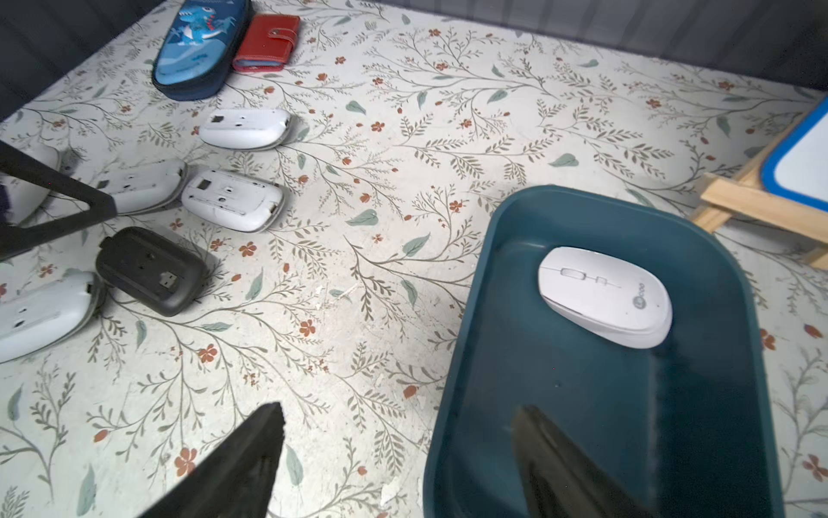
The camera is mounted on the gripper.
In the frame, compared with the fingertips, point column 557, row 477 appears lower.
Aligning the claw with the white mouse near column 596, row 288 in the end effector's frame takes 14.7cm right and 3.3cm down.
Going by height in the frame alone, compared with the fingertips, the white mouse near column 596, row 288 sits higher.
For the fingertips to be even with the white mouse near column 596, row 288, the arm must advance 12.5cm.
